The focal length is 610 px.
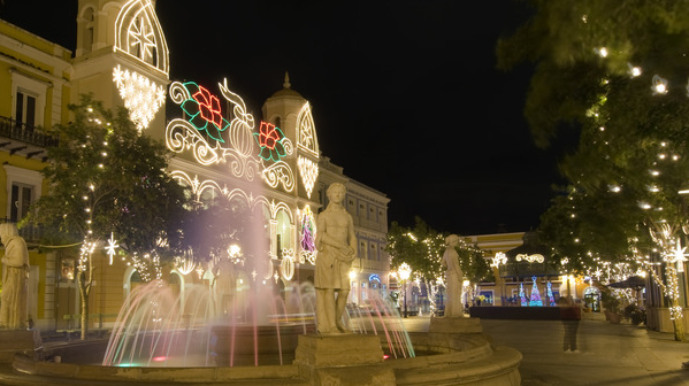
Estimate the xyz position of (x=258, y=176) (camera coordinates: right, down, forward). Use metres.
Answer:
(-5.64, -1.08, 39.29)

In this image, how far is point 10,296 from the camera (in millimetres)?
10184

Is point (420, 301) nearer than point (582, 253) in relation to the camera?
No

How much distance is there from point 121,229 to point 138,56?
11843 mm

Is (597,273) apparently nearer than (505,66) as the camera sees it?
No

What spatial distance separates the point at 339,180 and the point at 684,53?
4554 centimetres

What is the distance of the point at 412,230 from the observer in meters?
54.3

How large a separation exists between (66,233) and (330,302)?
18766 millimetres

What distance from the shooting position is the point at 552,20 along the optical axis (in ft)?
17.0

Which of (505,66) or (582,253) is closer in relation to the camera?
(505,66)

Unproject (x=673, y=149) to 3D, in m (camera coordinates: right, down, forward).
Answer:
(6.24, -0.82, 11.88)

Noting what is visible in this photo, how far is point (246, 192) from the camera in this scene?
125ft

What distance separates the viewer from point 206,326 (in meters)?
16.7

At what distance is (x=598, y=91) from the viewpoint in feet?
31.1

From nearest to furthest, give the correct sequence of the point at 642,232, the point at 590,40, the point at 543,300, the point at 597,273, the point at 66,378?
the point at 590,40, the point at 66,378, the point at 642,232, the point at 597,273, the point at 543,300

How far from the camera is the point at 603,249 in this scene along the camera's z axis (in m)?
28.8

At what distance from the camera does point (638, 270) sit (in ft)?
124

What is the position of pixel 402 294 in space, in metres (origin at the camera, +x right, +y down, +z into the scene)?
(5.80, 10.36, 62.22)

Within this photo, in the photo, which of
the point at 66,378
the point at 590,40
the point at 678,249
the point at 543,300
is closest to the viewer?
the point at 590,40

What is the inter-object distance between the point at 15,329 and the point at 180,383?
16.4 feet

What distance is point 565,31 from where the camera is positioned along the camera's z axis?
5.04 meters

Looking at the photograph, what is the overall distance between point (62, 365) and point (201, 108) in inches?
1108

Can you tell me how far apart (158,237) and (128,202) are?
204cm
